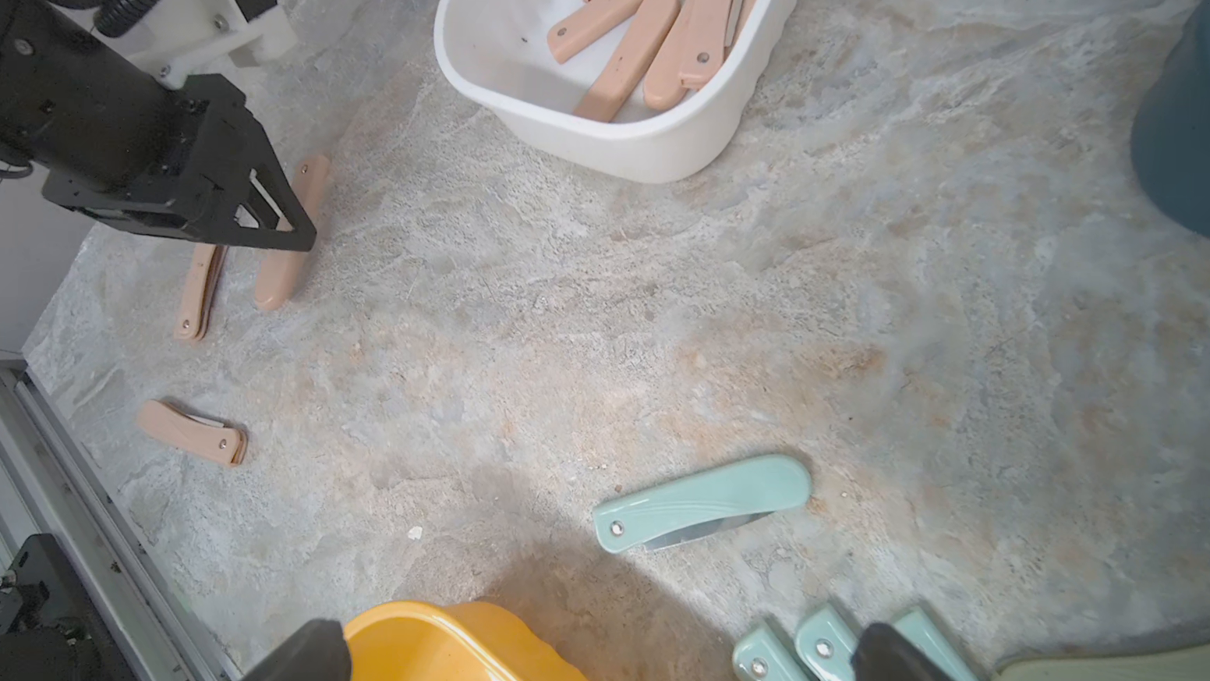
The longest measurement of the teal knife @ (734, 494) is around 99 mm.
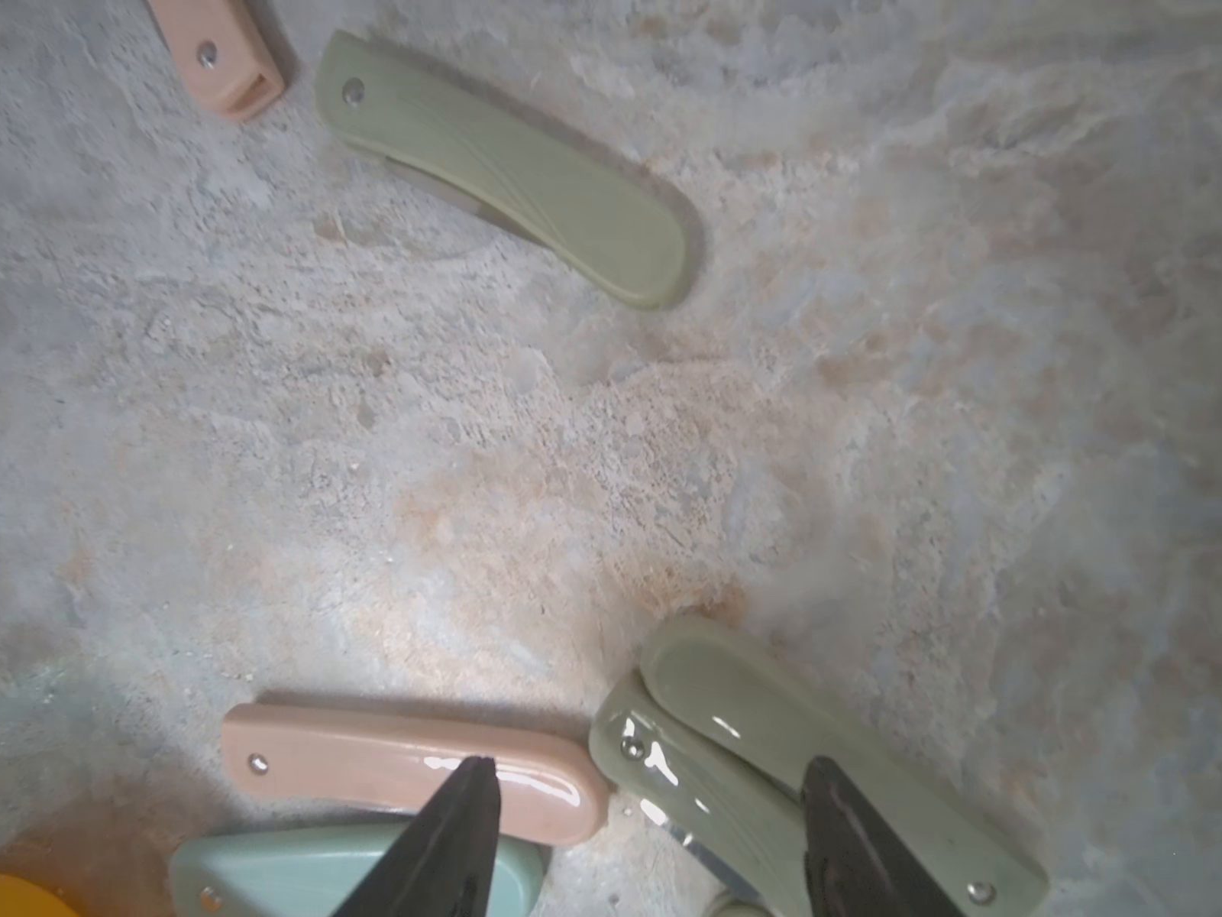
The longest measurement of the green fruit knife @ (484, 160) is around 108 mm.
